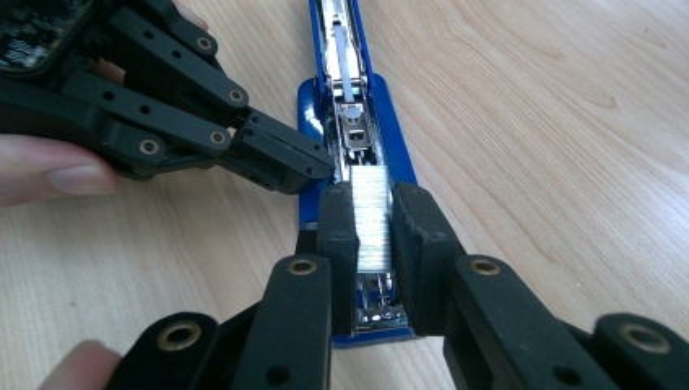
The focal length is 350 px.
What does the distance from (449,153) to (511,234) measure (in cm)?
5.0

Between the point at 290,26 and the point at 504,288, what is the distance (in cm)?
21.0

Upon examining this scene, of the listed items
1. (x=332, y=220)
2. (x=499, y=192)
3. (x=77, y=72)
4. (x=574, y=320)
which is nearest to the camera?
(x=332, y=220)

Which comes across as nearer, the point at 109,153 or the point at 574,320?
the point at 109,153

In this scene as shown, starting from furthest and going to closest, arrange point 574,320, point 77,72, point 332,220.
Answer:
point 574,320, point 77,72, point 332,220

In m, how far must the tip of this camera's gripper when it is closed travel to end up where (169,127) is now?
0.070

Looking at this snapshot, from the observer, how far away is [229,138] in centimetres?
12.4

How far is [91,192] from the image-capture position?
0.109m

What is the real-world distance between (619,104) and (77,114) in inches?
9.90

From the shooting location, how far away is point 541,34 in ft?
0.723

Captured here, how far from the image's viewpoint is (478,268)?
0.069m

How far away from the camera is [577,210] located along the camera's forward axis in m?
0.170

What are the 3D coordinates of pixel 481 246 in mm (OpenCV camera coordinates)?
(63, 24, 162)

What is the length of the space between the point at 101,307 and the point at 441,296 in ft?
0.486

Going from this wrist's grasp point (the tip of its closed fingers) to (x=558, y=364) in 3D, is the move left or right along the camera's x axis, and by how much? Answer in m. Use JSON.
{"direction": "right", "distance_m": 0.020}

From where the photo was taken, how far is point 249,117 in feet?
0.433

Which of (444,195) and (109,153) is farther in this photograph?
(444,195)

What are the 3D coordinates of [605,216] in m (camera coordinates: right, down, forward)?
(0.126, 0.011, 0.168)

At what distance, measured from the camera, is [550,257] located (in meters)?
0.160

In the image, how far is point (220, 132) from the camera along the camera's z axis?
0.402ft

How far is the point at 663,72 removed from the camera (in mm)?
208

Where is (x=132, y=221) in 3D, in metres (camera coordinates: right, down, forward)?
(-0.100, 0.013, 0.167)

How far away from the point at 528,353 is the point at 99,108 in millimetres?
119

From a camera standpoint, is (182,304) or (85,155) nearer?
(85,155)

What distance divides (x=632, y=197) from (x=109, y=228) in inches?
9.99

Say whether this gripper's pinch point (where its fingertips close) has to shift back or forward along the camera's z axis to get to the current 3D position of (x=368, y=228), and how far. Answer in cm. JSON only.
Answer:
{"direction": "back", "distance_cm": 1.8}

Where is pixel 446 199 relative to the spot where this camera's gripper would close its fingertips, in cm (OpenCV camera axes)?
(4.1, -0.4, 6.0)
